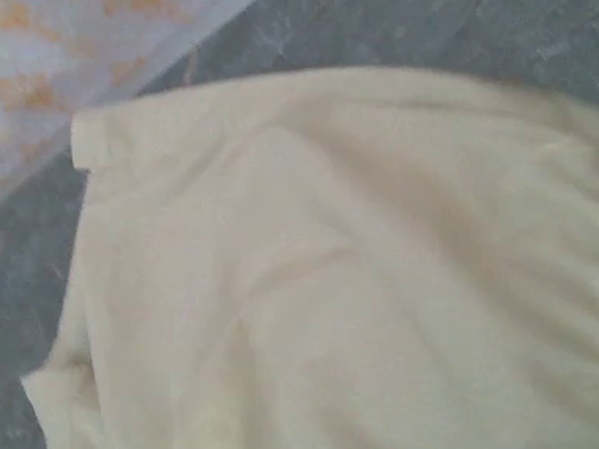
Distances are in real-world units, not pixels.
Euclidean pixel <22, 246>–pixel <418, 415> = 16.1 inches.
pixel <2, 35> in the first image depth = 17.0 inches.
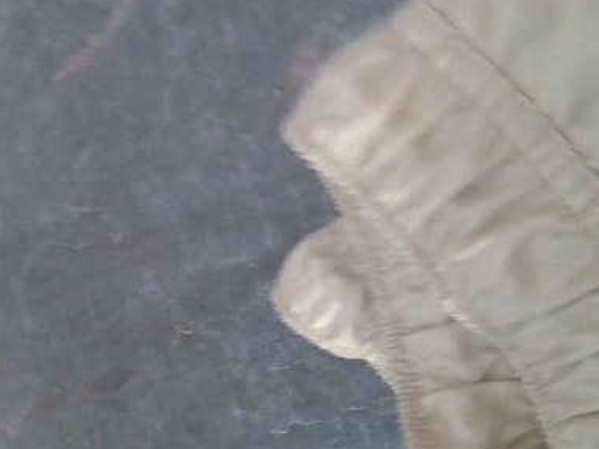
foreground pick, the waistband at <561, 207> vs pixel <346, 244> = The waistband at <561, 207>.
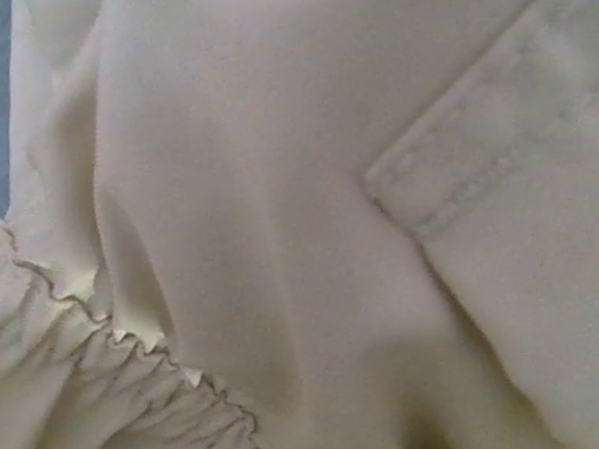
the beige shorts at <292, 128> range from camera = 2.4 inches.
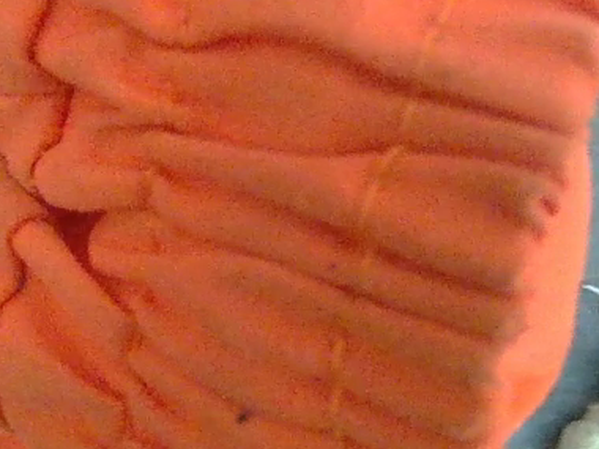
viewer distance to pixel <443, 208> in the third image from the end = 5.7 inches.
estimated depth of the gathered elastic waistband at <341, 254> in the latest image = 2.2 inches.
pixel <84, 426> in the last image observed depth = 2.5 inches.
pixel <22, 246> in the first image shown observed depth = 20.7 inches.
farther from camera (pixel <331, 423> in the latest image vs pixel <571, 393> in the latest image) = Pixel <571, 393> in the latest image.
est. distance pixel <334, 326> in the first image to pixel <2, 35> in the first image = 13.0 inches.
